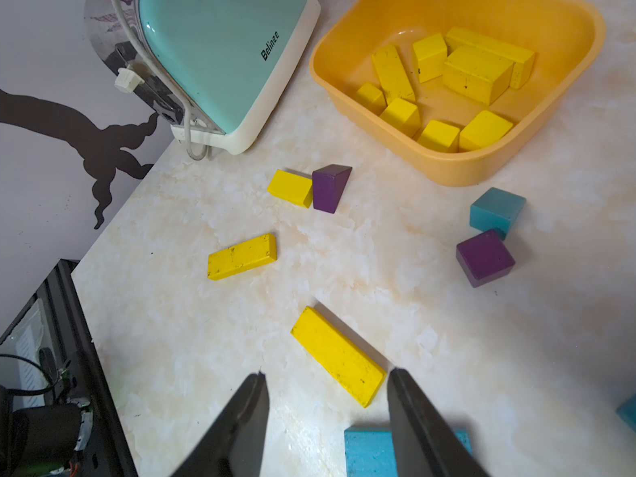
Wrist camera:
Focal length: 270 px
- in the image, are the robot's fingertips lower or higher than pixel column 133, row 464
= Higher.
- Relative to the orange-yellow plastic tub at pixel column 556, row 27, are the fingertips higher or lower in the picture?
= Lower.
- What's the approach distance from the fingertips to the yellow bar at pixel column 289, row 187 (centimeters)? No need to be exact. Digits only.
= 25
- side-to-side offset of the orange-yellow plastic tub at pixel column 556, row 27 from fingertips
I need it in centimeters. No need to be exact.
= right 19
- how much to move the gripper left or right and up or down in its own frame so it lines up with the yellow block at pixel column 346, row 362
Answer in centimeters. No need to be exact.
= right 2 / down 11
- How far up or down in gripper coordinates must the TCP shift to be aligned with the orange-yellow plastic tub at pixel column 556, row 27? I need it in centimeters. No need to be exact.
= up 13
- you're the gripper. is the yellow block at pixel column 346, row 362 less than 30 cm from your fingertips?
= Yes.
